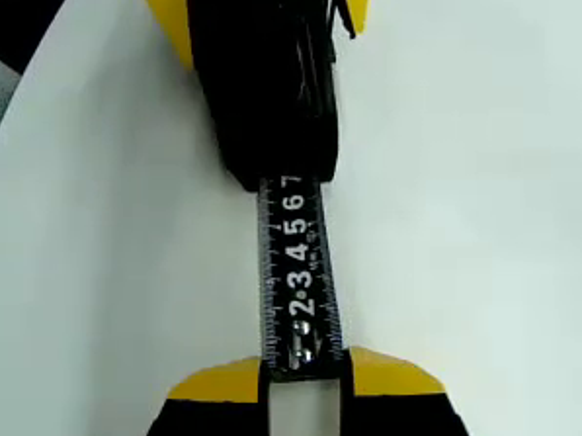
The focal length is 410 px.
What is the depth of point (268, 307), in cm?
12.5
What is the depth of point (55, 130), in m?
0.205
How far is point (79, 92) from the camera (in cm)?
21.9
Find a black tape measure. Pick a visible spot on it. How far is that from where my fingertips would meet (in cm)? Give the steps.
Where the fingertips would meet: pixel (322, 352), depth ≈ 12.5 cm
Black tape measure: pixel (301, 335), depth ≈ 12.0 cm
Forward = object depth - fingertip depth = 12.0 - 12.5 = -0.5 cm
Right of the fingertips ≈ -0.7 cm
Down from the fingertips ≈ -0.9 cm
Straight-line distance = √(forward² + right² + down²) = √((-0.5)² + (-0.7)² + (-0.9)²) = 1.2 cm
